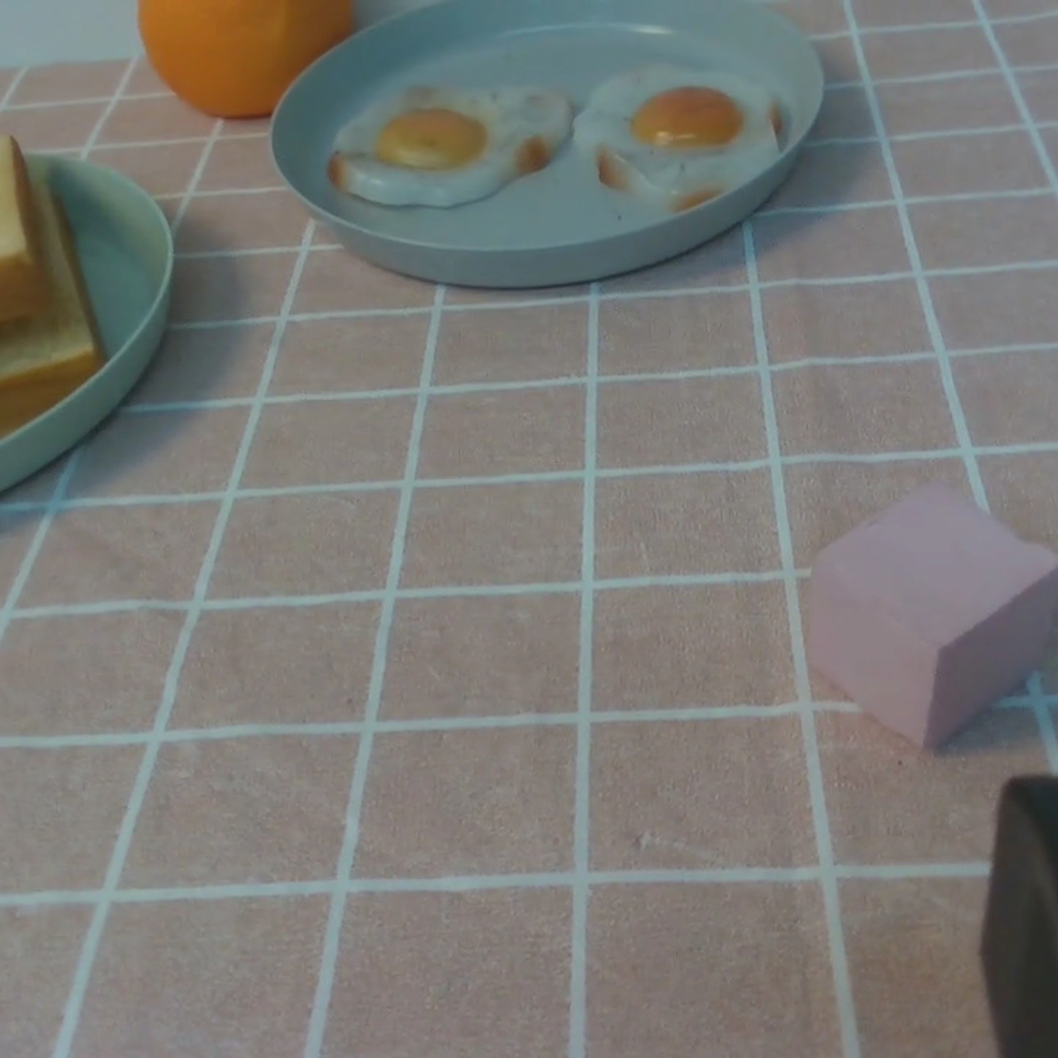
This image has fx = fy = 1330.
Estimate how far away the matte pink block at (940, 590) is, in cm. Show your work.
Real span: about 4.7 cm
Edges: (866, 709), (988, 515)
Apparent span = sqrt((988 - 866)^2 + (709 - 515)^2) = 229 px
Depth = focal length * real span / apparent span = 1330 * 4.7 / 229 = 27.3 cm
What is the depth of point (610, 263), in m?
0.404
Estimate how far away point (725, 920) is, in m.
0.255
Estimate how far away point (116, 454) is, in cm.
37.7
